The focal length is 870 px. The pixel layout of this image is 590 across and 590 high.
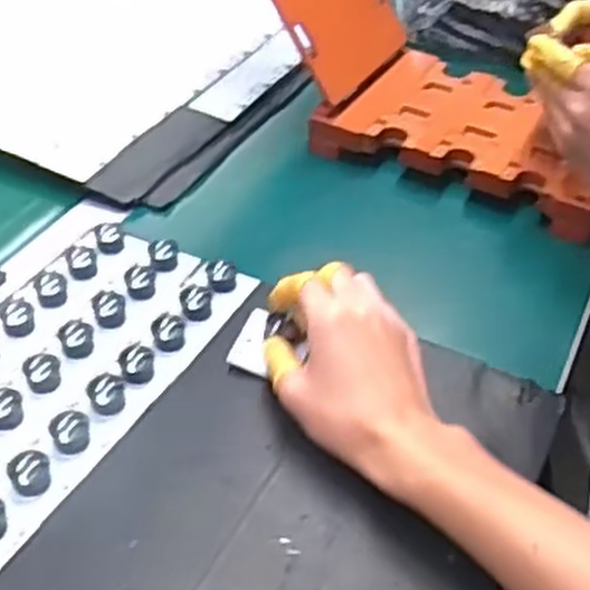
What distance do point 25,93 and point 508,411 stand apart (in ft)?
1.70

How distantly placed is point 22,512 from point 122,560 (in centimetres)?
6.1

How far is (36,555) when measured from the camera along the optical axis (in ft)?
1.46

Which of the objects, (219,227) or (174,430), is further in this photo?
(219,227)

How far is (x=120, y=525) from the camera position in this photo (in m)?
0.46

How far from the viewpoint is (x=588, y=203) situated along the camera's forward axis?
0.66 metres

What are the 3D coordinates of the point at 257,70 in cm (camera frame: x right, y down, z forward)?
(-3.6, -21.4, 83.5)

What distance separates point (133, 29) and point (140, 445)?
0.54 metres

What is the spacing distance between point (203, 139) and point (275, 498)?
38.0 centimetres

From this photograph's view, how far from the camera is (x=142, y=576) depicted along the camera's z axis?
1.445ft

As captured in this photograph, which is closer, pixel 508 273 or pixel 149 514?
pixel 149 514

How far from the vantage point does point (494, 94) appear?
79.2 centimetres

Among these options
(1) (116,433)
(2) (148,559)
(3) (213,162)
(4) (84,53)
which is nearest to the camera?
(2) (148,559)

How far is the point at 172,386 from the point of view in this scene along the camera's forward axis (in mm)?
534

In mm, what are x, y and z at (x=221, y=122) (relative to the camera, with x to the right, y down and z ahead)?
(-65, -153, 773)

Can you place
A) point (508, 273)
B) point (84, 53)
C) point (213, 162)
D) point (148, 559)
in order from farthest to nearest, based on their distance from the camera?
point (84, 53)
point (213, 162)
point (508, 273)
point (148, 559)

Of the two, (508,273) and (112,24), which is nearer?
(508,273)

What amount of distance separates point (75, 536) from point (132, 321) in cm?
17.0

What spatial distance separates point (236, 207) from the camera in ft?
2.30

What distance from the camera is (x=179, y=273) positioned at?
0.62 metres

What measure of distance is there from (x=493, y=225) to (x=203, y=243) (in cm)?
23.1

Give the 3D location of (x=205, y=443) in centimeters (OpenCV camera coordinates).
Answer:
(-5.2, 8.6, 50.1)

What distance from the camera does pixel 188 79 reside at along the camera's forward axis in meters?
0.82
